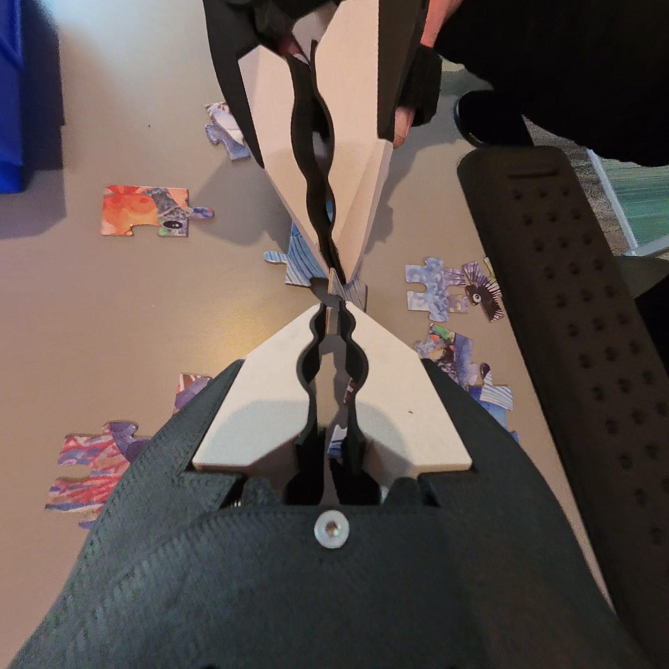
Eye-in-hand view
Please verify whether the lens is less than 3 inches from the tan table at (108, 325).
no
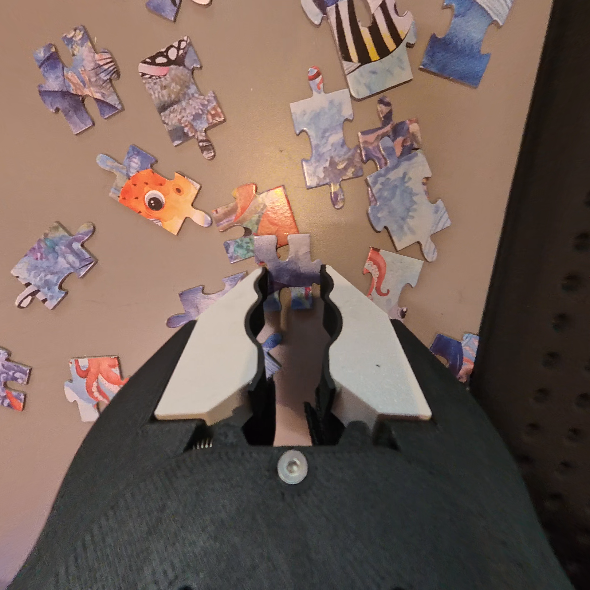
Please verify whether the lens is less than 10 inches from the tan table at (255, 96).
yes
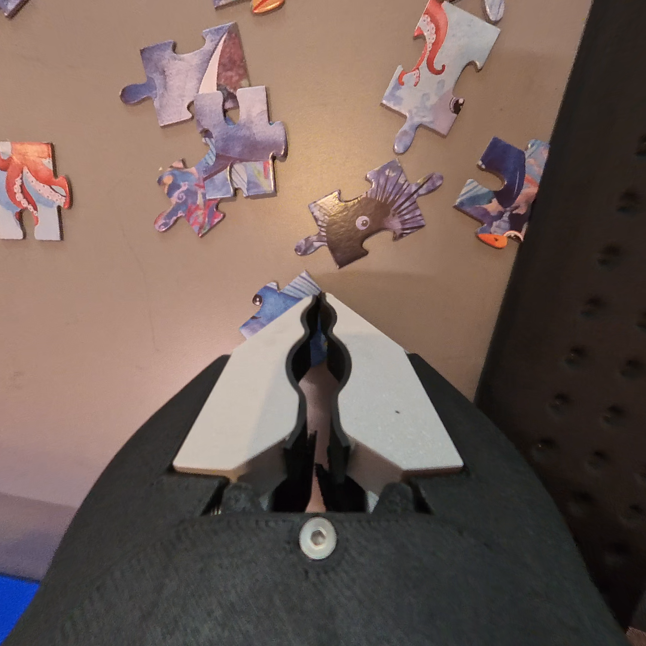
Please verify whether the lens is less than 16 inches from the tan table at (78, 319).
yes
